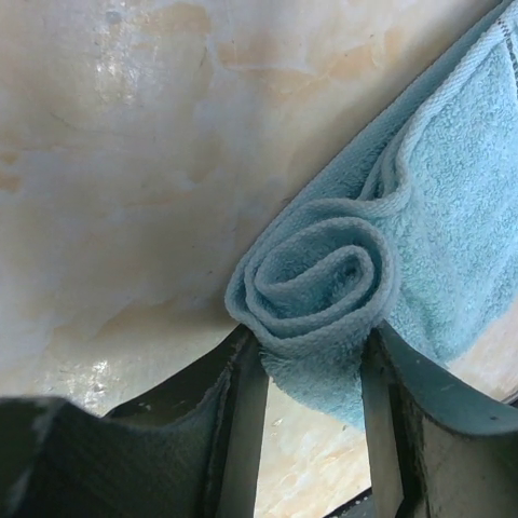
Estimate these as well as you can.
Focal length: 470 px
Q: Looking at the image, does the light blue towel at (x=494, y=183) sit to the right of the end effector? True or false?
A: True.
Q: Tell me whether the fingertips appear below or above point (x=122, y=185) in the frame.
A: The fingertips appear below point (x=122, y=185) in the frame.
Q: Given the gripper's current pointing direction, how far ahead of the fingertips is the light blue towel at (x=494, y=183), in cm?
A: 6.0cm or so.
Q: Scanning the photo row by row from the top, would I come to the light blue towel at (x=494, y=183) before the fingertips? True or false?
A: True.
